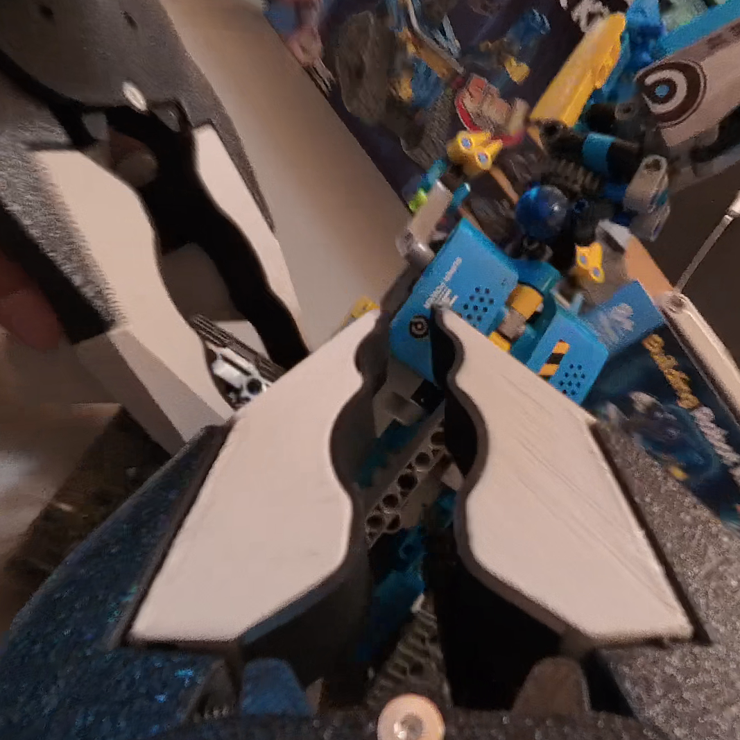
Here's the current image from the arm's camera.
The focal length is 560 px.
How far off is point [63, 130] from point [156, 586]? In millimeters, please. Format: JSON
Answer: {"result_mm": 122}
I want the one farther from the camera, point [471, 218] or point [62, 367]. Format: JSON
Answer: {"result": "point [471, 218]"}
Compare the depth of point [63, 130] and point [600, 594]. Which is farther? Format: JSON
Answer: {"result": "point [63, 130]"}
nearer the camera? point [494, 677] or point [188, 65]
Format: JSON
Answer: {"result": "point [494, 677]"}
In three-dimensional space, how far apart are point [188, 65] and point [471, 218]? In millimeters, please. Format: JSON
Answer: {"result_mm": 317}
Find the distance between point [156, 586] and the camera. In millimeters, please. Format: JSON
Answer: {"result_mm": 71}
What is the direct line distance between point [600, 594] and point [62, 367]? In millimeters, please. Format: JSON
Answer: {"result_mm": 151}
